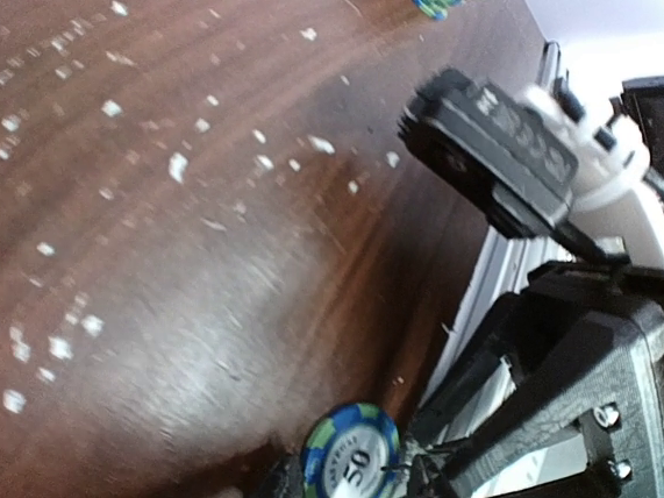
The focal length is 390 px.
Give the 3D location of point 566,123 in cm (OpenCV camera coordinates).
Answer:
(6.1, -3.4, 8.7)

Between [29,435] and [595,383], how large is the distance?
0.398 ft

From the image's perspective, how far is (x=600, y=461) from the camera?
0.080m

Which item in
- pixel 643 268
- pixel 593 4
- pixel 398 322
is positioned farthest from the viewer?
pixel 593 4

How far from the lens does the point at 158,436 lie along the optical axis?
73mm

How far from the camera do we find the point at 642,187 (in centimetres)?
8.3

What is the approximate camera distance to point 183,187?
0.282ft

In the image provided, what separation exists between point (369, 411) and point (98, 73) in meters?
0.118

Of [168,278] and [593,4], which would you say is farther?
[593,4]

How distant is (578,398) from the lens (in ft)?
0.240

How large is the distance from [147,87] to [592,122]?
0.111 m

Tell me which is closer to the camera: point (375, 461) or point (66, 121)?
point (66, 121)

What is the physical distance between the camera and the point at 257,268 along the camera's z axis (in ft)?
0.317

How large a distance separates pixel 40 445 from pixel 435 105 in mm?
118

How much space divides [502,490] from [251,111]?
20.9 cm

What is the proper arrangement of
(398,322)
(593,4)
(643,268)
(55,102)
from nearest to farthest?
(55,102)
(643,268)
(398,322)
(593,4)

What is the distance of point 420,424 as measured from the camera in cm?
12.6

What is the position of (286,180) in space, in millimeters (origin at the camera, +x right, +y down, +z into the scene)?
(-12, -19, 106)

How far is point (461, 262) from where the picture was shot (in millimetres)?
161

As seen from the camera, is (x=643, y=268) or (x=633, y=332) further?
(x=643, y=268)

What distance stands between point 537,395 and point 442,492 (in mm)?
34

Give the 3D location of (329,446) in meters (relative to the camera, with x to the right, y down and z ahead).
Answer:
(-0.001, 0.055, 0.100)

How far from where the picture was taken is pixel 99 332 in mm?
69
